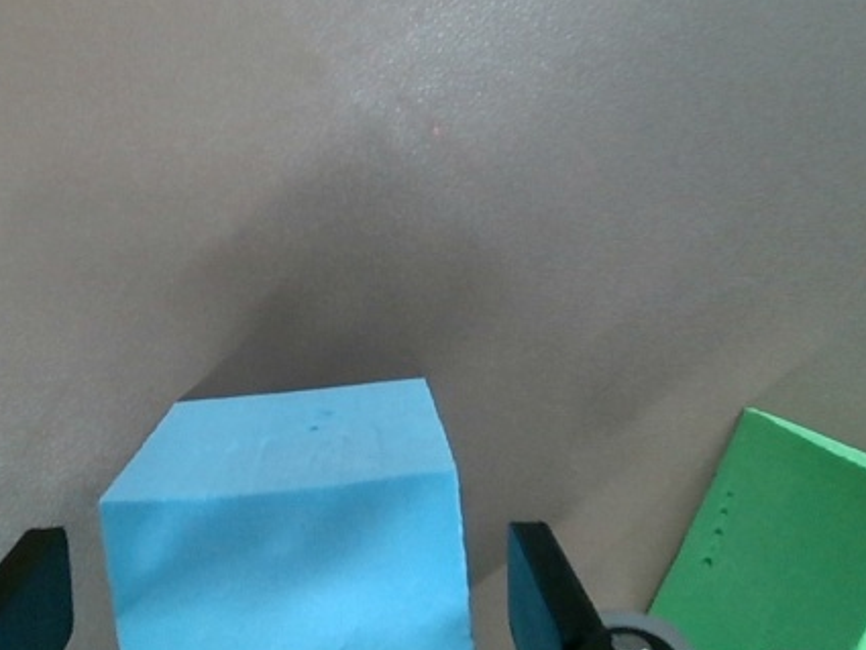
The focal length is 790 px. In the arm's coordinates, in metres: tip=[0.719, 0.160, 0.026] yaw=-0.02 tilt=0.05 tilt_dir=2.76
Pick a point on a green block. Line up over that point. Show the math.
Green block: pixel (822, 549)
Spot straight below the gripper: (288, 542)
Error right in the image ≈ 0.104 m
Error up in the image ≈ 0.003 m
Image right, in the arm's axes = (cos(yaw), sin(yaw)) = (cos(-0.02), sin(-0.02)) = (1.000, -0.020)
Image up, in the arm's axes = (-sin(yaw), cos(yaw)) = (0.020, 1.000)
Move = error right × image right + error up × image up = 0.104 × (1.000, -0.020) + 0.003 × (0.020, 1.000) = (0.104, 0.001) m
New position = tip + move = (0.719, 0.160) + (0.104, 0.001) = (0.823, 0.161) m
Distance to move = √(0.104² + 0.001²) = 0.104 m
Lined up to begin with (within 0.02 m)? 0.104 ≥ 0.02, so no
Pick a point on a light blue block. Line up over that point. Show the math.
Light blue block: pixel (284, 528)
Spot straight below the gripper: (288, 542)
Error right in the image ≈ 0.003 m
Error up in the image ≈ 0.017 m
Image right, in the arm's axes = (cos(yaw), sin(yaw)) = (cos(-0.02), sin(-0.02)) = (1.000, -0.020)
Image up, in the arm's axes = (-sin(yaw), cos(yaw)) = (0.020, 1.000)
Move = error right × image right + error up × image up = 0.003 × (1.000, -0.020) + 0.017 × (0.020, 1.000) = (0.003, 0.017) m
New position = tip + move = (0.719, 0.160) + (0.003, 0.017) = (0.722, 0.177) m
Distance to move = √(0.003² + 0.017²) = 0.017 m
Lined up to begin with (within 0.02 m)? 0.017 < 0.02, so yes
